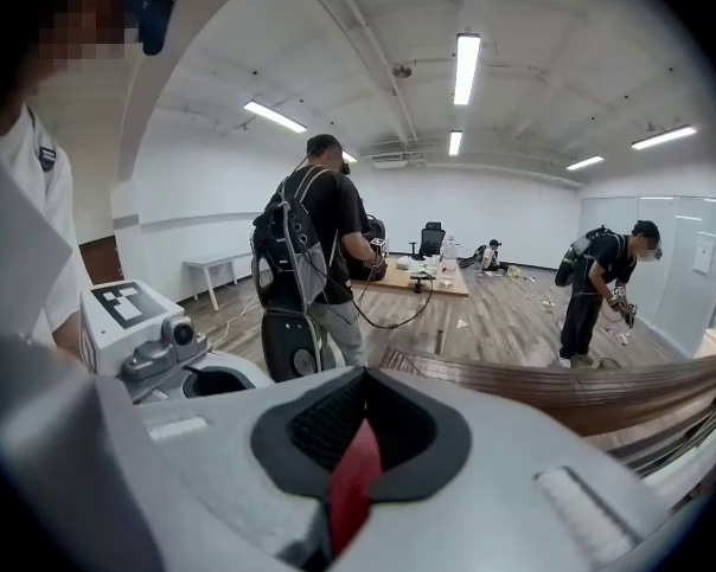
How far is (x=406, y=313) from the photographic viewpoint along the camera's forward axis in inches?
84.04

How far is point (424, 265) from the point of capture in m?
1.322

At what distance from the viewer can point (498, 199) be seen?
3689 millimetres

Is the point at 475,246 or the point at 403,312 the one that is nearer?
the point at 403,312

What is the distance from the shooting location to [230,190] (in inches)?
110.00

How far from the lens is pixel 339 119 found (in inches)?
111.55

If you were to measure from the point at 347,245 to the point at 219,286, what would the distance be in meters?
3.573

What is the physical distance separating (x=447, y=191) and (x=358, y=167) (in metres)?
2.713

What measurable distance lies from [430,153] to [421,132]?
80.9cm

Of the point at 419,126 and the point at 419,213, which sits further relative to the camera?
the point at 419,213

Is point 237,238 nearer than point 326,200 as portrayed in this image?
No

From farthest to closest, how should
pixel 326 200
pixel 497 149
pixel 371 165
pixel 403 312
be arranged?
pixel 371 165 → pixel 497 149 → pixel 403 312 → pixel 326 200

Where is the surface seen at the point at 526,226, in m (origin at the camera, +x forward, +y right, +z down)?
(3.527, 4.449, -1.553)

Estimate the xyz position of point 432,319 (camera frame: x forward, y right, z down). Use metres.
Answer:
(1.971, 0.853, 0.387)

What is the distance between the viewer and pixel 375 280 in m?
1.136

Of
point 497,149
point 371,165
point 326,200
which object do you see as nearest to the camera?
point 326,200

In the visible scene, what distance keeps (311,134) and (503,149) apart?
15.079 feet

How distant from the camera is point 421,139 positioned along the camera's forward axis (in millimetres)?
3532

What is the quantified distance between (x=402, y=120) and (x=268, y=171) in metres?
3.074

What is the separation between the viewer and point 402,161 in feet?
13.532

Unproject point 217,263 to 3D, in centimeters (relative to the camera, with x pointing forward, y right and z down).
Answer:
(218.5, -198.7, -30.8)

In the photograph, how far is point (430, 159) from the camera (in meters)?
3.961

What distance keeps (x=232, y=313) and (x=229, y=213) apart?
2.035 m
